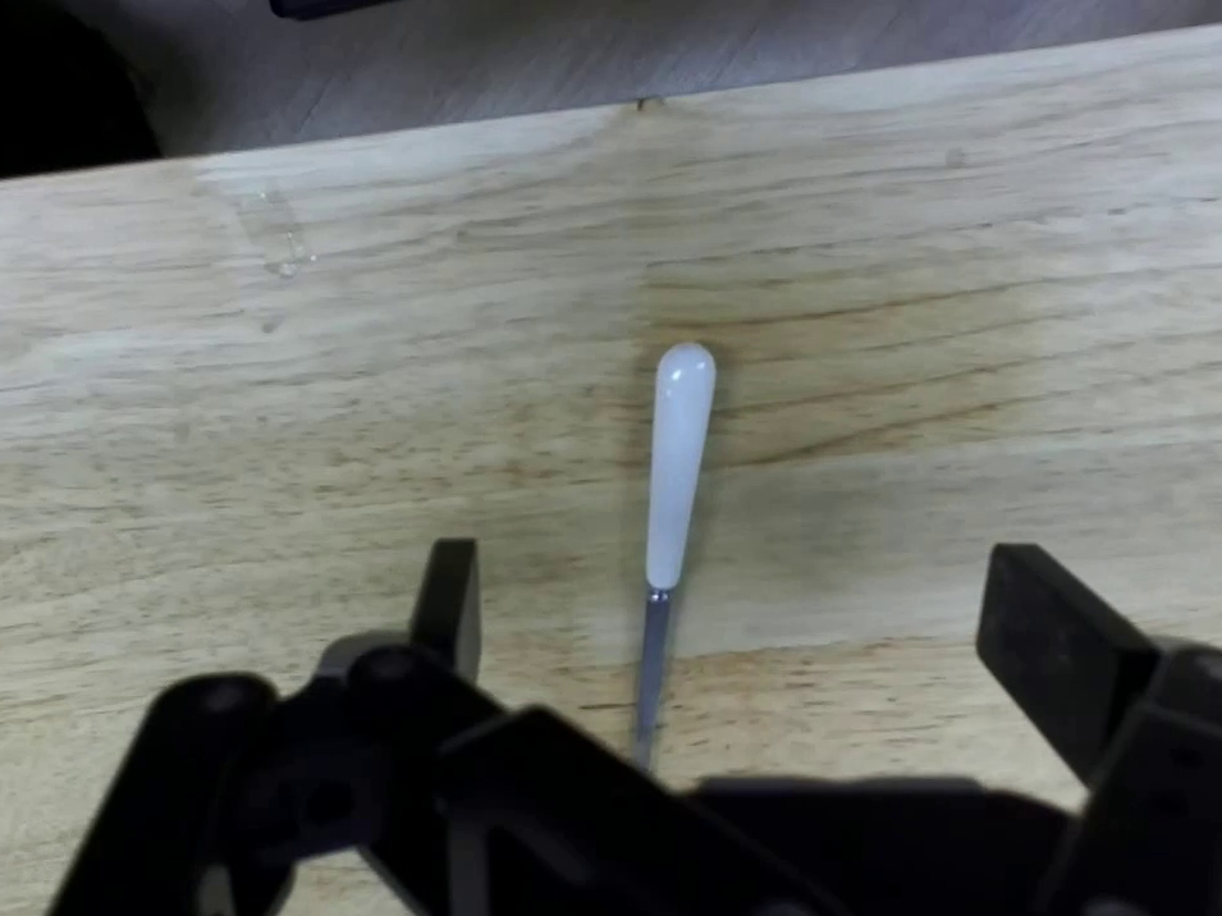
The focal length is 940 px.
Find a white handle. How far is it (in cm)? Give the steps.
Pixel: (683, 401)
Endpoints: (669, 588), (688, 343)
Apparent span = sqrt((688 - 669)**2 + (588 - 343)**2) = 246 px
Physical span ~ 6.1 cm
Distance from the camera = focal length * physical span / apparent span = 940 * 6.1 / 246 = 23.3 cm
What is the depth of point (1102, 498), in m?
0.23
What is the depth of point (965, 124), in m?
0.21
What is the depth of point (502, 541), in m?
0.24
